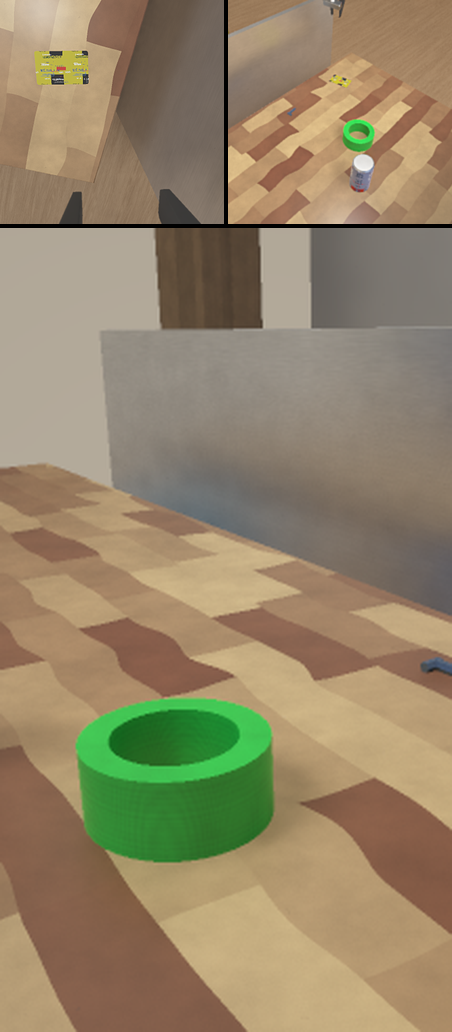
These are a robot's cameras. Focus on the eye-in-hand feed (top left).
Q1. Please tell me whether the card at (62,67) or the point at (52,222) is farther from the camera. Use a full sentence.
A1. From the camera's viewpoint, the farther of the card at (62,67) and the point at (52,222) is the point at (52,222).

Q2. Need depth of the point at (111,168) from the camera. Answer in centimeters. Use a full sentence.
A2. Seen from the camera, the point at (111,168) lies at a depth of 119.4 centimeters.

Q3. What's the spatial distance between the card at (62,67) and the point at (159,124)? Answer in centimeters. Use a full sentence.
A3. The Euclidean distance from the card at (62,67) to the point at (159,124) measures 29.0 centimeters.

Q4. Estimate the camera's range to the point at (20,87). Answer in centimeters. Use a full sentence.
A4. The camera sees the point at (20,87) at a depth of 33.2 centimeters.

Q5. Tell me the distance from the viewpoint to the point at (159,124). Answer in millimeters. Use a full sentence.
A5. Looking through the camera, the point at (159,124) is about 515 millimeters away.

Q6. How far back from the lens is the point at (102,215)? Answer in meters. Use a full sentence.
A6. From the viewpoint of this photo, the point at (102,215) is 1.279 meters away.

